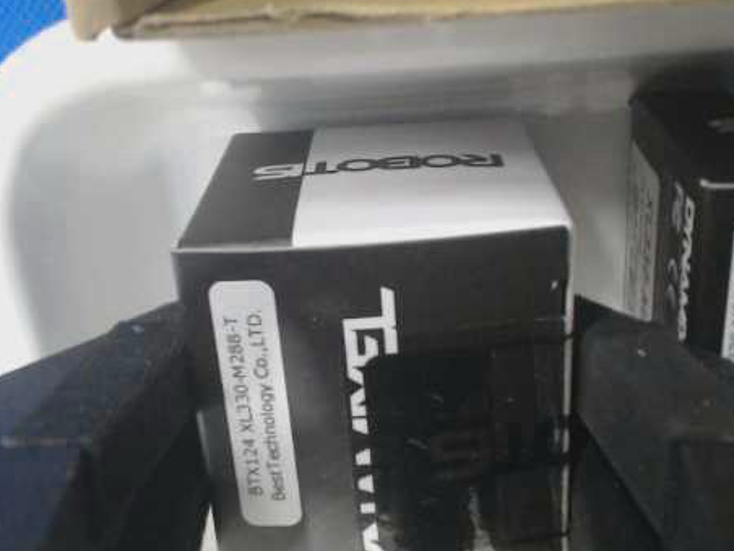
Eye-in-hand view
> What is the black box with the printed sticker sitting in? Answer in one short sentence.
It is sitting in a white container.
> Need to know if the black box seen at (385, 394) is further from the camera than the tray seen at (46, 213). (yes/no)
no
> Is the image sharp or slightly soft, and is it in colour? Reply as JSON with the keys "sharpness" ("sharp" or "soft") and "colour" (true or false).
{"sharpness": "soft", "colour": true}
> Checking: how far is point (345, 286) from my camera right now (inches)? No need to be exact. Spell it out.
five inches
> Work out how far point (410, 416) is from the camera's viewpoint. Give it in inches. No need to be exact. Spell it out.
five inches
> Point (346, 52) is how far from the tray seen at (46, 213) (inches)? No need to be exact. Spell it out.
two inches
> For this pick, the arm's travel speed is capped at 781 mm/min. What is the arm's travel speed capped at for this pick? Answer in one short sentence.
The arm's travel speed is capped at 781 mm/min.
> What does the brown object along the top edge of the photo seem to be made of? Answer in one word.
Cardboard
